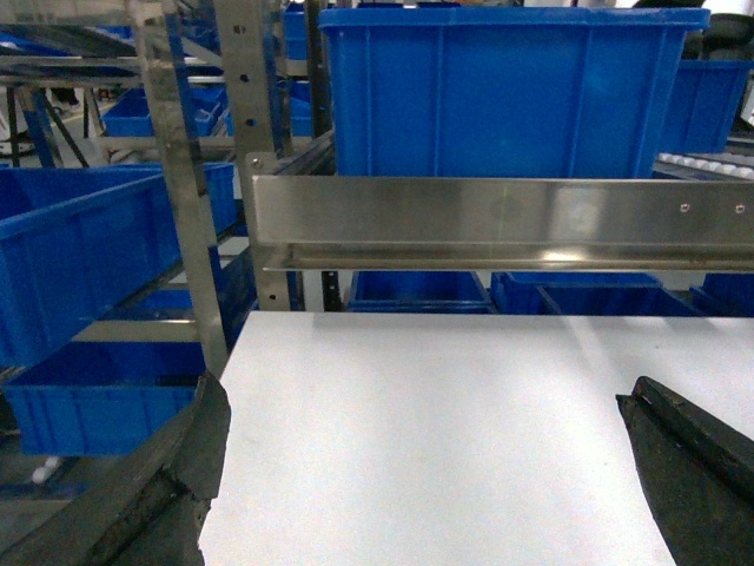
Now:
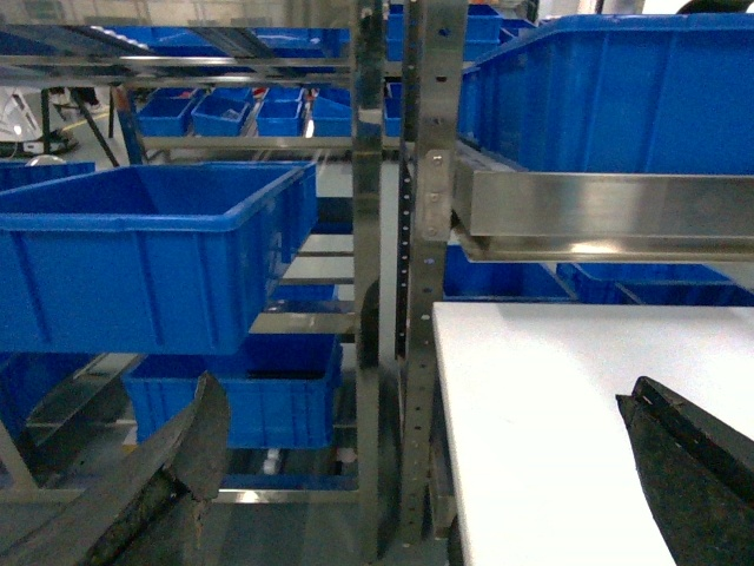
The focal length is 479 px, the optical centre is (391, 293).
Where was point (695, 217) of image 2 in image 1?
[493, 222]
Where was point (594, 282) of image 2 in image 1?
[517, 285]
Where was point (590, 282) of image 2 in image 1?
[514, 285]
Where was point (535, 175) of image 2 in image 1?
[316, 178]
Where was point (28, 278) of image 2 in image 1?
out of view
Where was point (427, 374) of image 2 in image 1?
hidden
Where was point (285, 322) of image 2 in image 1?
[124, 330]
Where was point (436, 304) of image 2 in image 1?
[252, 314]
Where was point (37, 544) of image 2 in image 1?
on the gripper
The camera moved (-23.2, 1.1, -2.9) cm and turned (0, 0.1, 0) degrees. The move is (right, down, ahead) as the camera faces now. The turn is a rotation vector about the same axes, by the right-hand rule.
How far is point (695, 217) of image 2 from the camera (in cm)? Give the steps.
In image 1: (493, 222)
Lens distortion: small
Corrected for the turn = (493, 222) rotated by (0, -0.1, 0) degrees = (492, 222)
Parallax in x = 492 − 695 = -203 px
Pixels from centre = 492 − 391 = 101 px
Depth = (focal length × move right − pixels from centre × move ahead) ÷ parallax = (479 × (-23.2) − 101 × (-2.9)) ÷ (-203) = (-11112.8 − (-292.9)) ÷ (-203) = -10819.9 ÷ (-203) = 53.3 cm
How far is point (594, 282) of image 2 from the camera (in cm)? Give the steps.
In image 1: (517, 285)
Lens distortion: small
Corrected for the turn = (517, 285) rotated by (0, -0.1, 0) degrees = (516, 285)
Parallax in x = 516 − 594 = -78 px
Pixels from centre = 516 − 391 = 125 px
Depth = (focal length × move right − pixels from centre × move ahead) ÷ parallax = (479 × (-23.2) − 125 × (-2.9)) ÷ (-78) = (-11112.8 − (-362.5)) ÷ (-78) = -10750.3 ÷ (-78) = 137.8 cm
